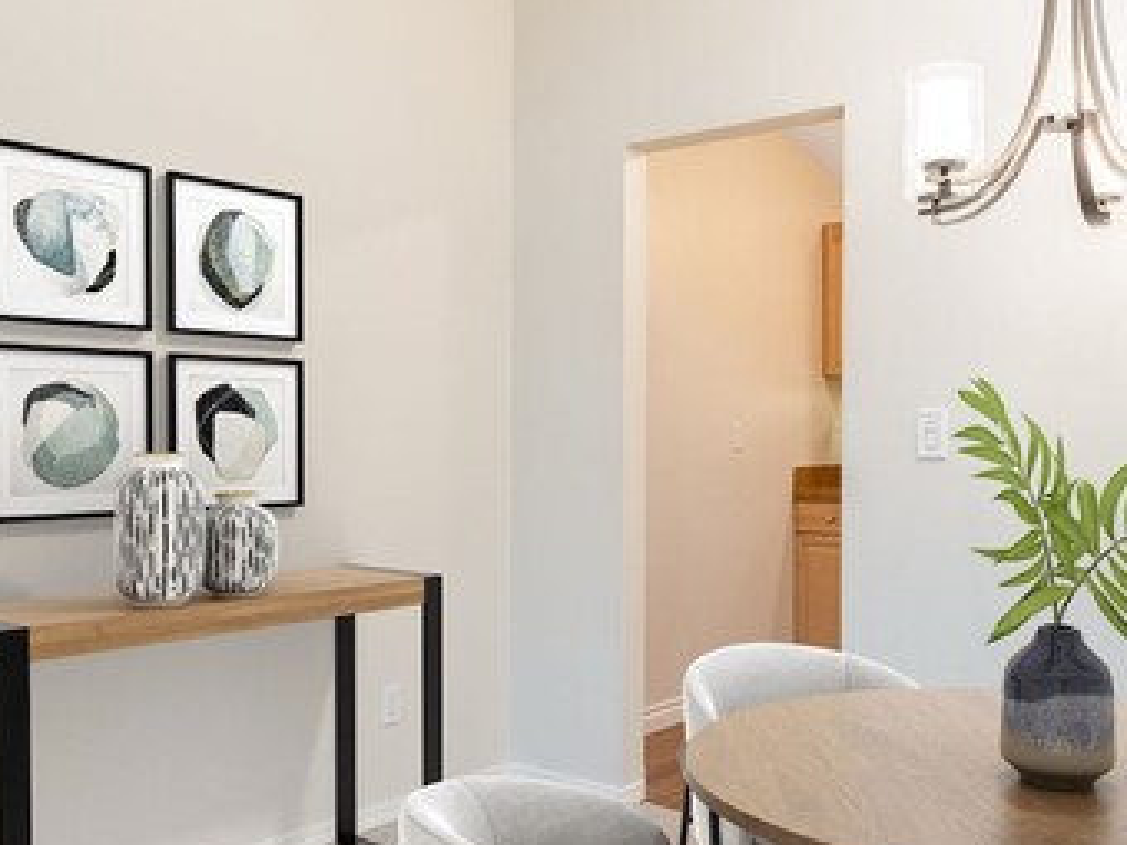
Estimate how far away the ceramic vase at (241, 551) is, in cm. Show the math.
Endpoints: (241, 492), (241, 597)
Real size ≈ 23.6 cm
Size in pixels = 597 − 492 = 105 px
Focal length ≈ 1230 px
Distance from the camera = focal length × real size ÷ size in pixels = 1230 × 23.6 ÷ 105 = 276.5 cm
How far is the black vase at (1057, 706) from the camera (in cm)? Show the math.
Endpoints: (1057, 621), (1058, 790)
Real size ≈ 21.4 cm
Size in pixels = √((1058 − 1057)² + (790 − 621)²) = 169 px
Distance from the camera = focal length × real size ÷ size in pixels = 1230 × 21.4 ÷ 169 = 155.8 cm
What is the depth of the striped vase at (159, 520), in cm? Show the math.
Endpoints: (159, 453), (159, 607)
Real size ≈ 32.3 cm
Size in pixels = 607 − 453 = 154 px
Distance from the camera = focal length × real size ÷ size in pixels = 1230 × 32.3 ÷ 154 = 258.0 cm
